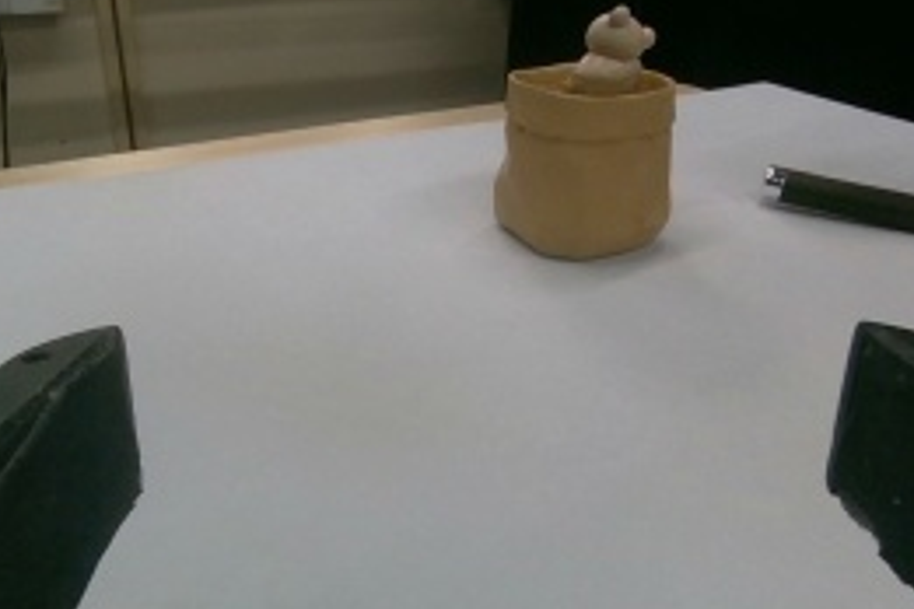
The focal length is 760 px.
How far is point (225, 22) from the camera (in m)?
1.505
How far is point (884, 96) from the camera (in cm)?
101.3
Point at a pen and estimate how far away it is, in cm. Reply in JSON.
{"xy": [894, 211], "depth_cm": 39.9}
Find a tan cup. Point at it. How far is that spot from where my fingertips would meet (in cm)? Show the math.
Where the fingertips would meet: at (472, 359), depth ≈ 11.4 cm
Tan cup: at (583, 176), depth ≈ 33.6 cm
Ahead = object depth − fingertip depth = 33.6 − 11.4 = 22.2 cm
Right of the fingertips ≈ 6.8 cm
Down from the fingertips ≈ -6.6 cm
Total distance = √(ahead² + right² + down²) = √(22.2² + 6.8² + (-6.6)²) = 24.1 cm
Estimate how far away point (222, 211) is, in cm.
39.2
